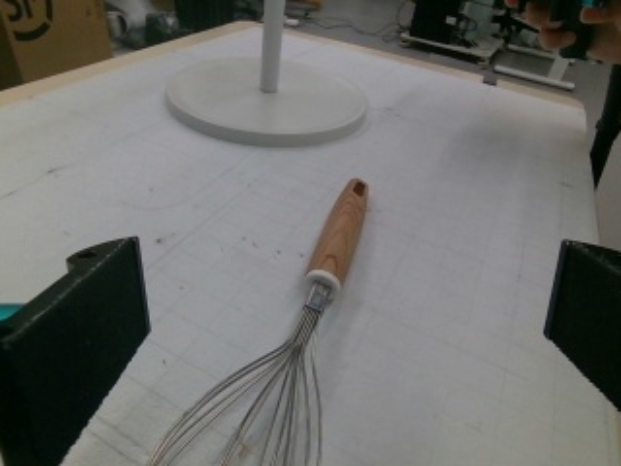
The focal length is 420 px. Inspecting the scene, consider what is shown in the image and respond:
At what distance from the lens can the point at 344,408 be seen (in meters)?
0.19

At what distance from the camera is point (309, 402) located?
190 millimetres

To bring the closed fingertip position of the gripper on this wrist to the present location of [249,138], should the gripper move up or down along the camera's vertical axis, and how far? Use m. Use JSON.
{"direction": "up", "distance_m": 0.090}

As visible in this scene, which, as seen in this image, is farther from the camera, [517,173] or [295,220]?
[517,173]

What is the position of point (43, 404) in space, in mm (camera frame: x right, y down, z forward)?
(-39, 25, 60)

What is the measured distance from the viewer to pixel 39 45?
4.962 feet

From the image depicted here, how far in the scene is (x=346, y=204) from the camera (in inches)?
11.14

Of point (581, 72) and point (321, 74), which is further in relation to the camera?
point (581, 72)

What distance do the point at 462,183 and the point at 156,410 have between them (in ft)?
0.96

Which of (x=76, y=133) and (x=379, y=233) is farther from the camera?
(x=76, y=133)

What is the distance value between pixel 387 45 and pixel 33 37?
2214 mm

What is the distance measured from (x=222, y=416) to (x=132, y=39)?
8.152ft

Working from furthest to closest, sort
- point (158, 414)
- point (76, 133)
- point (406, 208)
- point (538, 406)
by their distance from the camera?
1. point (76, 133)
2. point (406, 208)
3. point (538, 406)
4. point (158, 414)

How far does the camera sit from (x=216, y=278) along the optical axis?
243 mm

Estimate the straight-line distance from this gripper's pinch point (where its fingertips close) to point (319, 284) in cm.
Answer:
11.3

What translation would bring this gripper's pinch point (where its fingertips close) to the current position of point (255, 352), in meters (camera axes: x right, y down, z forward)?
(-0.035, 0.051, 0.094)

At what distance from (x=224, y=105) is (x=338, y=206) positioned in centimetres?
18.9

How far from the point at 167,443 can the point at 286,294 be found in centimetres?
9.7

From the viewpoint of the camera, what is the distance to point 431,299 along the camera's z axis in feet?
0.82

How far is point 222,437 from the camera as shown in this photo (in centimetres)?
17.3

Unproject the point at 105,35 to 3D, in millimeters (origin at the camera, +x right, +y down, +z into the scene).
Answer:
(-895, -861, 1815)

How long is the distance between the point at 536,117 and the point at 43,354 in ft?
1.85

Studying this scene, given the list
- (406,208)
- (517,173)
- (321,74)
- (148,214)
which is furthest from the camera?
(321,74)

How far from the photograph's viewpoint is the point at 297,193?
0.32m

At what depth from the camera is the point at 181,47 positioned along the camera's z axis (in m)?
0.57

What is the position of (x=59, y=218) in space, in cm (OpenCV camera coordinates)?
(-16.2, -0.9, 26.8)

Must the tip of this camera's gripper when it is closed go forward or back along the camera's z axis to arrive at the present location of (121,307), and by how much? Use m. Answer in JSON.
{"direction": "back", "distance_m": 0.033}
